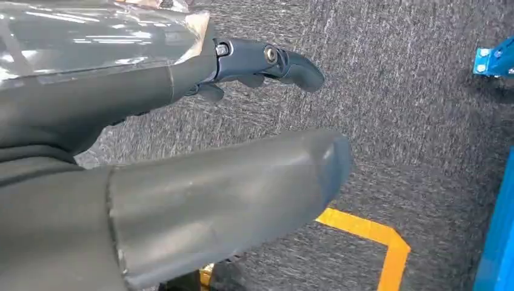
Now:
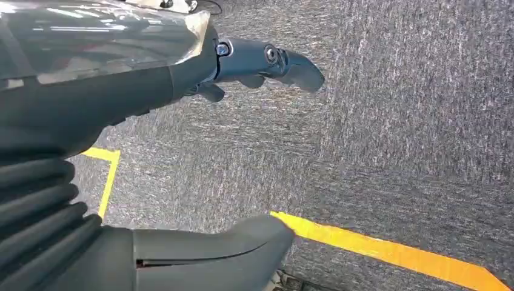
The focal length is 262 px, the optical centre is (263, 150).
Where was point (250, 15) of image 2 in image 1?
out of view
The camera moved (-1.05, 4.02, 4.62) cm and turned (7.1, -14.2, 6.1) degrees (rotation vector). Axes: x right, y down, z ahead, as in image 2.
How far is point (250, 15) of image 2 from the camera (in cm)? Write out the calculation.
Same point in image 1: out of view, so can't triangulate
Depth: about 70.4 cm
